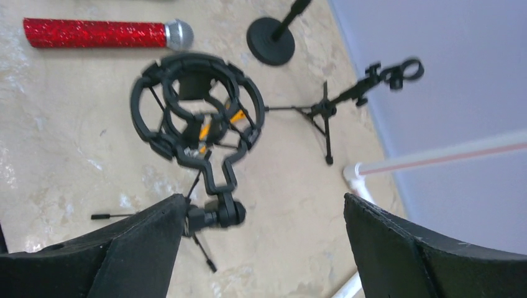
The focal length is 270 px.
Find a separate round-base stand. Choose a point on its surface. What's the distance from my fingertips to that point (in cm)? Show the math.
Where the fingertips would meet: pixel (265, 200), depth ≈ 14.8 cm
Separate round-base stand: pixel (273, 52), depth ≈ 55.8 cm
Ahead = object depth - fingertip depth = 55.8 - 14.8 = 41.0 cm
Right of the fingertips ≈ 1.3 cm
Down from the fingertips ≈ -23.4 cm
Total distance = √(ahead² + right² + down²) = √(41.0² + 1.3² + (-23.4)²) = 47.2 cm
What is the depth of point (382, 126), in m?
0.671
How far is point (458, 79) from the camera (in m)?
0.507
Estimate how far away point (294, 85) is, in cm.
58.5
